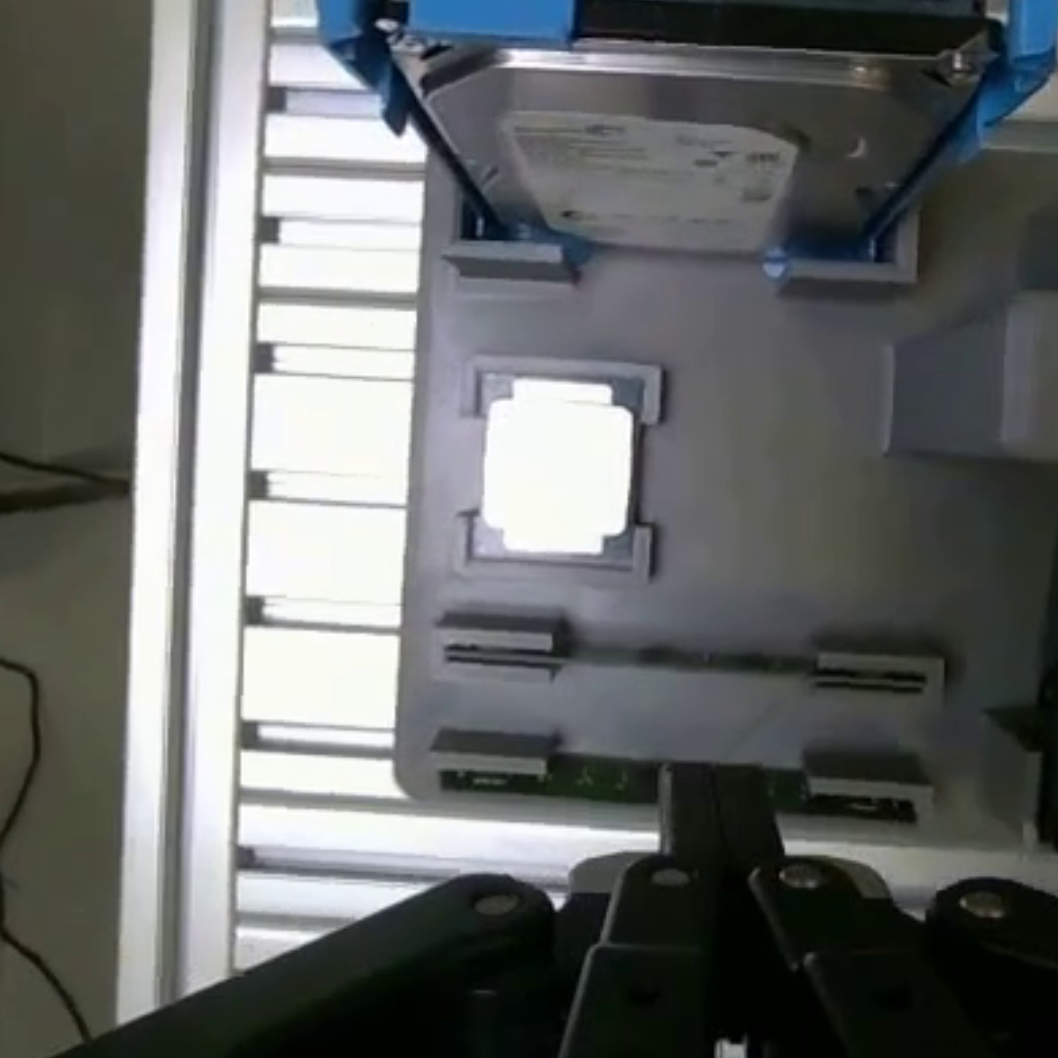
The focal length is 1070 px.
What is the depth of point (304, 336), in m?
0.332
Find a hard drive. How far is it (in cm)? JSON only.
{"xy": [645, 161], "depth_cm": 22.4}
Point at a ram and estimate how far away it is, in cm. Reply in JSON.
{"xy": [615, 769], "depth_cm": 31.8}
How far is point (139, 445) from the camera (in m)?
0.333
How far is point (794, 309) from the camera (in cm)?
31.8
